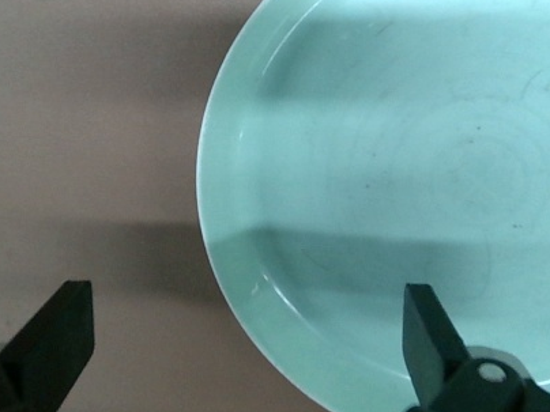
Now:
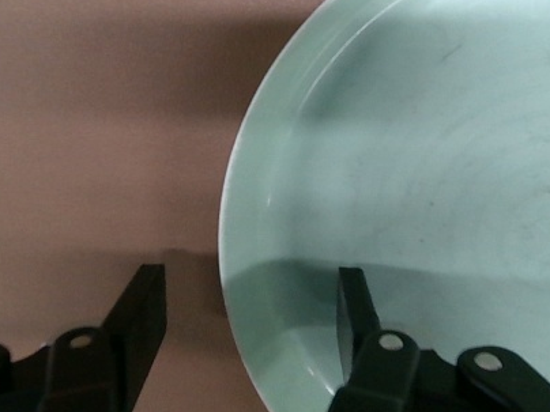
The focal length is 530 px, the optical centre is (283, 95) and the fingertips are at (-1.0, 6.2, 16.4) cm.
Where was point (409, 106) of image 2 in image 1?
[351, 74]
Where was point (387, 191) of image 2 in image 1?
[337, 146]
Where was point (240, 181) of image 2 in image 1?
[211, 160]
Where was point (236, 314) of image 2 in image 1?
[221, 272]
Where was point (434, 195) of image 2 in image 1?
[376, 147]
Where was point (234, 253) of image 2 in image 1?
[214, 220]
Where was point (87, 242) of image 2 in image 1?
[93, 213]
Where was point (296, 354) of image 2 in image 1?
[276, 300]
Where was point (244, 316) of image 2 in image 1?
[228, 272]
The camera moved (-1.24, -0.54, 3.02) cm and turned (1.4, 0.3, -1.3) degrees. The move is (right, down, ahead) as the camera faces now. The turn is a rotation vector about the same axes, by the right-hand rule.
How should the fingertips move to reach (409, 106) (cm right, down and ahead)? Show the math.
In image 1: (351, 74)
Lens distortion: small
With the camera's turn undone = (351, 74) rotated by (-1.4, -0.3, 1.3) degrees = (348, 88)
Parallax in x = 348 − 409 = -61 px
Pixels from centre = 348 − 283 = 65 px
Depth = (focal length × move right − pixels from centre × move ahead) ÷ parallax = (530 × (-1.24) − 65 × 3.02) ÷ (-61) = (-657.2 − 196.3) ÷ (-61) = -853.5 ÷ (-61) = 14.0 cm
Right of the camera = (x − centre x) × depth ÷ focal length = (409 − 283) × 14.0 ÷ 530 = 3.3 cm
Down from the camera = (y − centre y) × depth ÷ focal length = (106 − 95) × 14.0 ÷ 530 = 0.3 cm
Offset = (right, down, depth) − fingertips = (3.3, 0.3, 14.0) − (-1.0, 6.2, 16.4) = (4.3, -5.9, -2.4) cm
Between the fingers? no
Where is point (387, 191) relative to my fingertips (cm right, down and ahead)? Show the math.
In image 1: (337, 146)
Lens distortion: small
With the camera's turn undone = (337, 146) rotated by (-1.4, -0.3, 1.3) degrees = (333, 160)
Parallax in x = 333 − 387 = -54 px
Pixels from centre = 333 − 283 = 50 px
Depth = (focal length × move right − pixels from centre × move ahead) ÷ parallax = (530 × (-1.24) − 50 × 3.02) ÷ (-54) = (-657.2 − 151) ÷ (-54) = -808.2 ÷ (-54) = 15.0 cm
Right of the camera = (x − centre x) × depth ÷ focal length = (387 − 283) × 15.0 ÷ 530 = 2.9 cm
Down from the camera = (y − centre y) × depth ÷ focal length = (191 − 95) × 15.0 ÷ 530 = 2.7 cm
Offset = (right, down, depth) − fingertips = (2.9, 2.7, 15.0) − (-1.0, 6.2, 16.4) = (3.9, -3.5, -1.4) cm
Between the fingers? no
